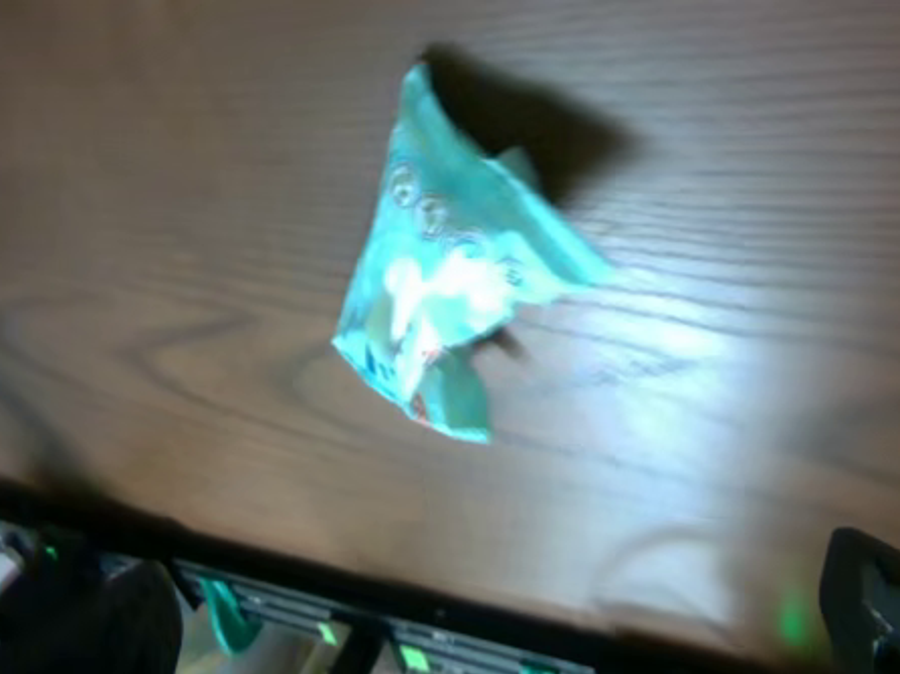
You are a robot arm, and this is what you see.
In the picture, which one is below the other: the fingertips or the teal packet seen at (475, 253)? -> In the picture, the fingertips are below the teal packet seen at (475, 253).
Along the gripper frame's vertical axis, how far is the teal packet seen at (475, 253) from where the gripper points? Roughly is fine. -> The gripper's vertical error to the teal packet seen at (475, 253), expressed in its own frame, is 0.02 meters up.
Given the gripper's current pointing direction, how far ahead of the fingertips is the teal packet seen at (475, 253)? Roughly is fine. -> The teal packet seen at (475, 253) lies ahead of the gripper tips, along the gripper axis, by 0.11 meters.
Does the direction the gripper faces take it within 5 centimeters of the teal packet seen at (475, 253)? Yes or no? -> Yes.
